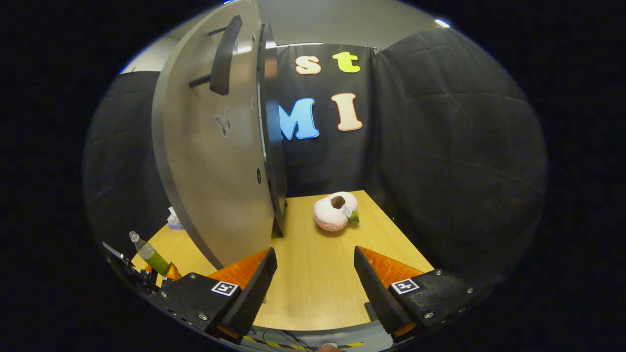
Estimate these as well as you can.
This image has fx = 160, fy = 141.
Looking through the camera, the spot at pixel (348, 189) is about 97 centimetres away.
Checking the spot at pixel (262, 221) against the spot at pixel (373, 276), the farther from the camera turns out to be the spot at pixel (262, 221).
The z-distance from the camera to the spot at pixel (369, 255) is 12 centimetres.
